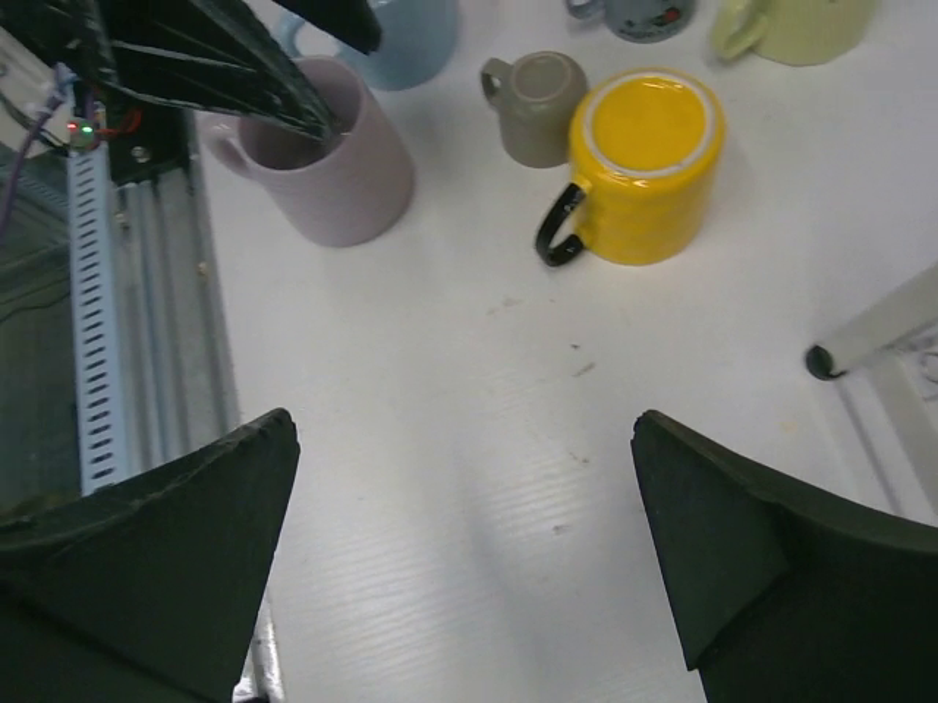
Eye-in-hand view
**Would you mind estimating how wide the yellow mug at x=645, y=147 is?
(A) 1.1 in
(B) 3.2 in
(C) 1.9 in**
(B)

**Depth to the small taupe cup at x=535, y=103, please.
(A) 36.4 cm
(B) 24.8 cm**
(A)

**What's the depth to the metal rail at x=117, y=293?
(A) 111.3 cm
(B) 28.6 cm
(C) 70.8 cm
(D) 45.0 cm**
(D)

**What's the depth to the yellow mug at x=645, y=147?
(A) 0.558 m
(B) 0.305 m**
(B)

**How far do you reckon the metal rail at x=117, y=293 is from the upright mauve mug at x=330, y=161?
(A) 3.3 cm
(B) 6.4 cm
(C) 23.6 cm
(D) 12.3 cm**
(C)

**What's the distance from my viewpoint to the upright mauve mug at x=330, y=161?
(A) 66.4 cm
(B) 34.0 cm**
(B)

